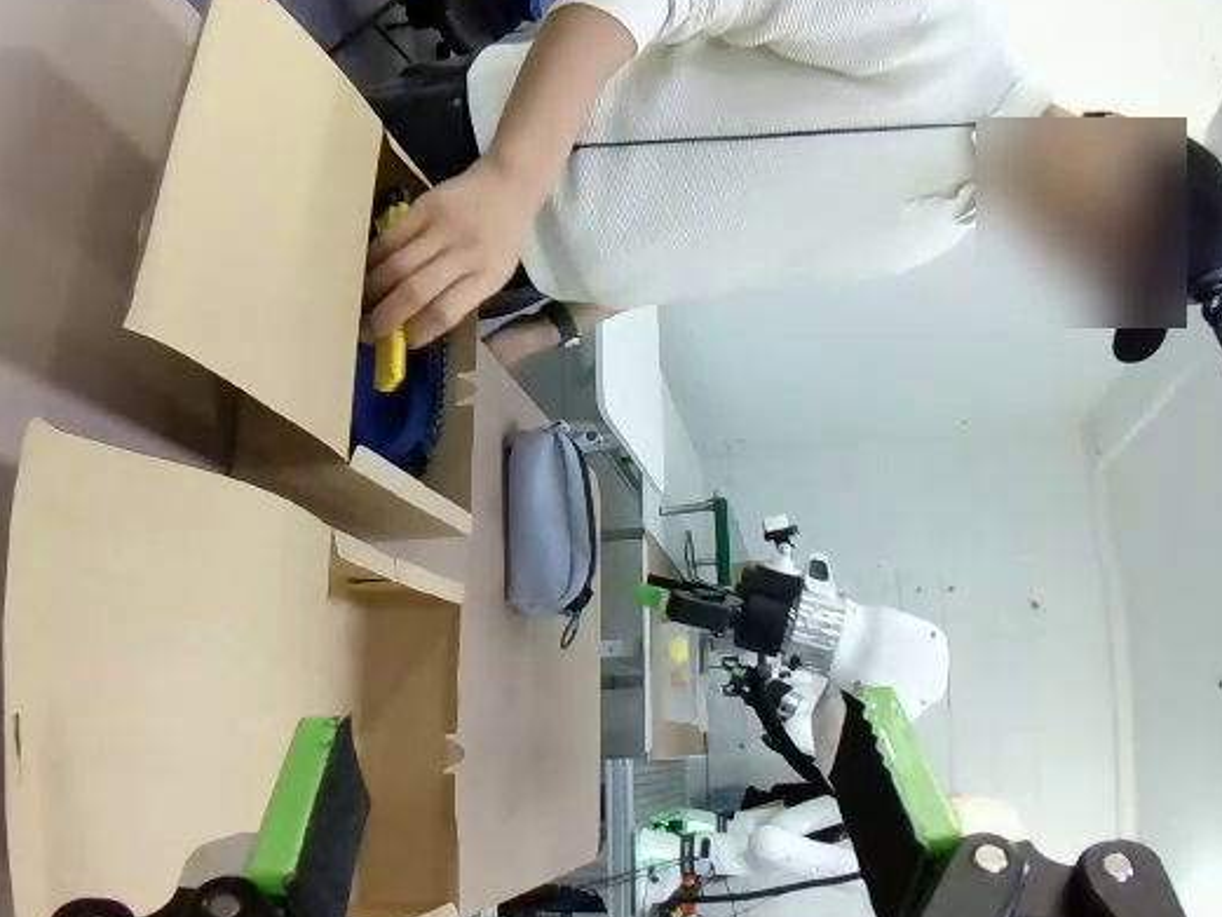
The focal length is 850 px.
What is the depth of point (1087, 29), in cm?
205.4
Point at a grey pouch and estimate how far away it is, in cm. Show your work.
Position in the image: (552, 514)
Edge pixels: (551, 425), (551, 615)
Size in pixels = 615 − 425 = 190 px
Actual size ≈ 21.9 cm
Depth = focal length × actual size ÷ size in pixels = 850 × 21.9 ÷ 190 = 98.0 cm
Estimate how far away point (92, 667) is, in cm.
28.0
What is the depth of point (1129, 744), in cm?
315.3
